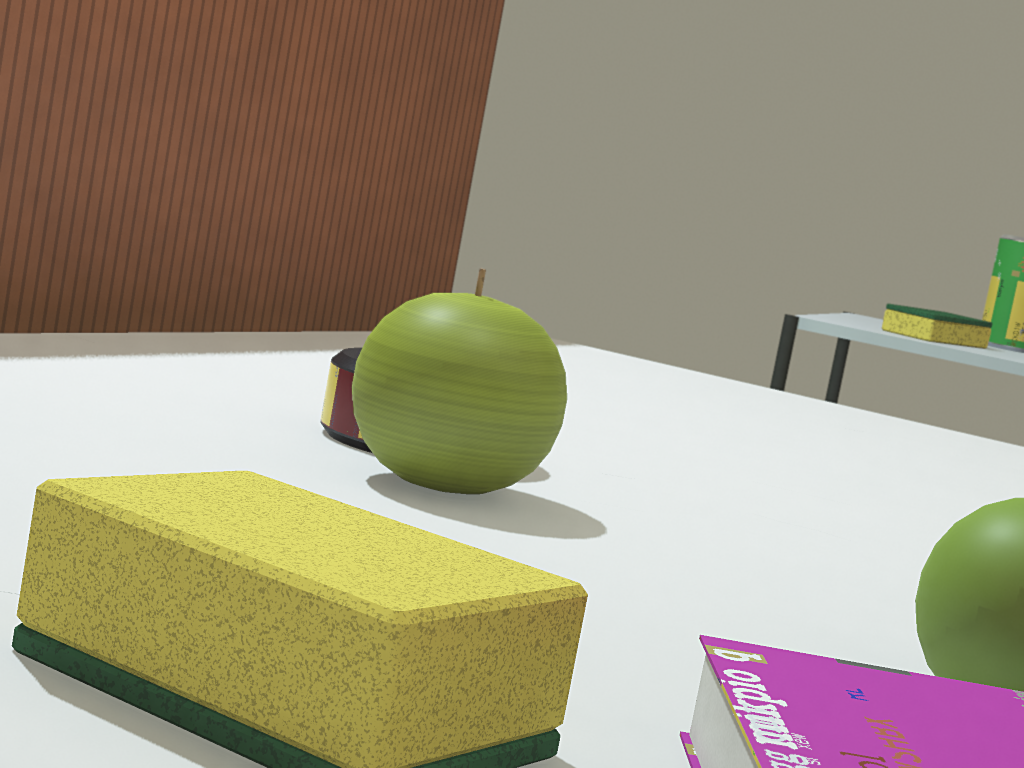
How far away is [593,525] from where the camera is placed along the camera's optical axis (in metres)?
0.679

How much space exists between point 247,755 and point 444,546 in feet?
0.229

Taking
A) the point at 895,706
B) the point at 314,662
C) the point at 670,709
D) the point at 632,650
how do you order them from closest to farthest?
the point at 314,662
the point at 895,706
the point at 670,709
the point at 632,650

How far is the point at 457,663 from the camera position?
36.3 centimetres

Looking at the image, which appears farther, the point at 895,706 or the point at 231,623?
the point at 895,706

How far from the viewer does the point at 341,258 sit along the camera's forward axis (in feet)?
4.202

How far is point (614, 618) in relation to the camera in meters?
0.541

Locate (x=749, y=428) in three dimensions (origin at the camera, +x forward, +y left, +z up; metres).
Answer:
(1.061, -0.137, -0.026)

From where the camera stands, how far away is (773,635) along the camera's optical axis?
0.557m

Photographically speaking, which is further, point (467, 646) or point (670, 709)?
point (670, 709)

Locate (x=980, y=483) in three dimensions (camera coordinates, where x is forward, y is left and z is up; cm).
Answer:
(100.8, -25.6, -5.4)

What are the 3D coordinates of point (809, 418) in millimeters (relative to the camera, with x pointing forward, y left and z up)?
(1172, -189, -22)

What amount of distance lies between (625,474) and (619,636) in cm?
29.2

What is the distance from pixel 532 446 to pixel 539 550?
61mm

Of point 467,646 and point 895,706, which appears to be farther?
point 895,706

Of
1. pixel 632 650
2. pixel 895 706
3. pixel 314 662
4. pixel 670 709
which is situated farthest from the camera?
pixel 632 650

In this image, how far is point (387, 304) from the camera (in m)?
1.353

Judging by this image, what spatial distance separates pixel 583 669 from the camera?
1.572ft

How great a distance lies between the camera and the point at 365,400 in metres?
0.668

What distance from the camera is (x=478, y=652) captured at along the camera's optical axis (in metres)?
0.368

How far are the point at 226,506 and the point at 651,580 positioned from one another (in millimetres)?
225

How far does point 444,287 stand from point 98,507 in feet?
3.417

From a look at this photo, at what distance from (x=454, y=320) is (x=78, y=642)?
288mm
